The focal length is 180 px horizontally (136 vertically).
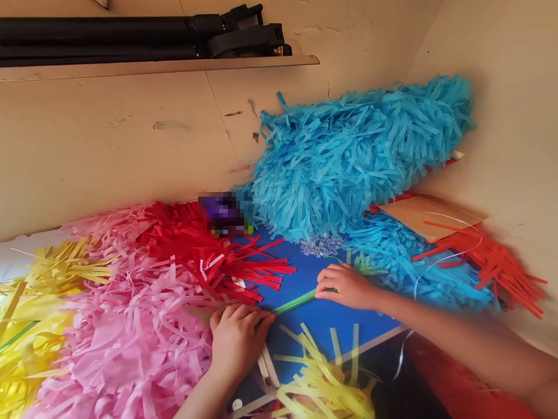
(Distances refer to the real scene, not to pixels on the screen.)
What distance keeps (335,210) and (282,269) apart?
0.750ft

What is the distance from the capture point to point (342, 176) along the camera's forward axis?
0.403 meters

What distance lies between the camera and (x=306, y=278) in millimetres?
405

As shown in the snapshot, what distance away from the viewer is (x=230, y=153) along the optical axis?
0.513m

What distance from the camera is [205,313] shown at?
1.160 ft

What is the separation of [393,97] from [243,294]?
602mm

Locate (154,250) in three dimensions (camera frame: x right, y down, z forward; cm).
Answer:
(-27.9, 12.3, 43.5)

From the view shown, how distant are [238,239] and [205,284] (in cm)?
16.1

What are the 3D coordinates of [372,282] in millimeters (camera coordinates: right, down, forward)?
(203, 210, 386)

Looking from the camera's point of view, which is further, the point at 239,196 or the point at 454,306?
the point at 239,196

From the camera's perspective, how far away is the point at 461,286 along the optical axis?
354mm

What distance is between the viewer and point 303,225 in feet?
1.534

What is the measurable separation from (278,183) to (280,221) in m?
0.134

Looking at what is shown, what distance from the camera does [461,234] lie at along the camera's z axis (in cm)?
42.6

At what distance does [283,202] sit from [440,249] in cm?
41.3

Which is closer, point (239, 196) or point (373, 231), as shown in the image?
point (373, 231)

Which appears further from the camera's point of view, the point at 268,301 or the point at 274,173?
the point at 274,173

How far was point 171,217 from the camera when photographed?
0.539 metres

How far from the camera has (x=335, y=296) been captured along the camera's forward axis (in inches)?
13.63

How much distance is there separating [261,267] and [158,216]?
33.7 cm

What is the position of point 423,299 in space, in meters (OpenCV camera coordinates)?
(0.286, 0.237, 0.344)
